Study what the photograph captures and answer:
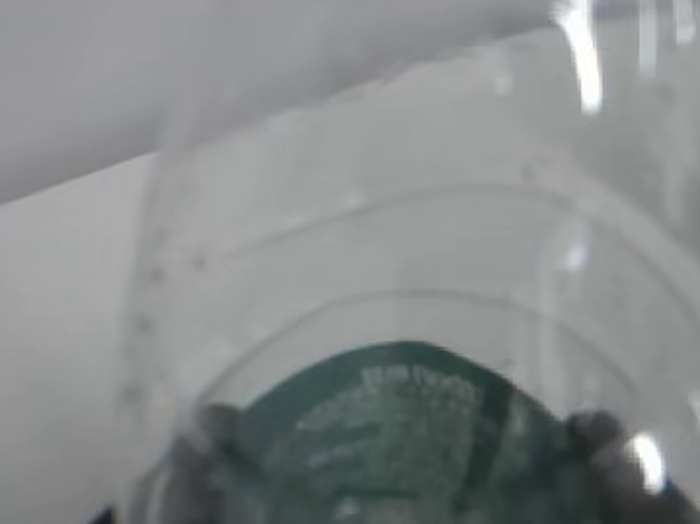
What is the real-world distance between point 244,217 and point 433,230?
5.4 cm

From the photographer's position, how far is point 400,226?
27.5 cm

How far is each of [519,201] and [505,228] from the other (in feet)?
0.049

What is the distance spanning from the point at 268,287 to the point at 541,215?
89 mm

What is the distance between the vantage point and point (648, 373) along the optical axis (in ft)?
0.794

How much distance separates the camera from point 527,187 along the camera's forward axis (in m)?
0.296

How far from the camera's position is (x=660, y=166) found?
0.313m

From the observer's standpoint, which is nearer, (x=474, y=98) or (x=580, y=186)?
(x=580, y=186)

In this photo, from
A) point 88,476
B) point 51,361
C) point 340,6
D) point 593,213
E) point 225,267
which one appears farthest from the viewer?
point 340,6

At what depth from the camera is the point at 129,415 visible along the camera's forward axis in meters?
0.218

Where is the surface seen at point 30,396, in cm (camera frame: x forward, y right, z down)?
(22.0, -7.1, 3.0)

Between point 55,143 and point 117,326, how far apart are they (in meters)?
0.076

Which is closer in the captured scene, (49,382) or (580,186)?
(49,382)

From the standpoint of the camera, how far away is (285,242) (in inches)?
10.50

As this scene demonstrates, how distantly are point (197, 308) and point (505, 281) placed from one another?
8.3cm

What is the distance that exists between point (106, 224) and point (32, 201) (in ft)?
0.074

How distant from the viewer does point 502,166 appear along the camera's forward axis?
0.995ft

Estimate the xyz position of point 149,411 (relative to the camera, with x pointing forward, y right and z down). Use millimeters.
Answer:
(219, -45, 33)

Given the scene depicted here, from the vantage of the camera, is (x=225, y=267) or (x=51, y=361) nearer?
(x=51, y=361)

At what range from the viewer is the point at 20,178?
0.935ft

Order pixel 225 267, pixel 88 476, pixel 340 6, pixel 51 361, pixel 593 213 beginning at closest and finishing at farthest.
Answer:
pixel 88 476 < pixel 51 361 < pixel 225 267 < pixel 593 213 < pixel 340 6

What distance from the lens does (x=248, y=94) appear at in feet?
1.037

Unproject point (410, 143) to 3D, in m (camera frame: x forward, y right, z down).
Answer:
(0.307, 0.020, -0.039)
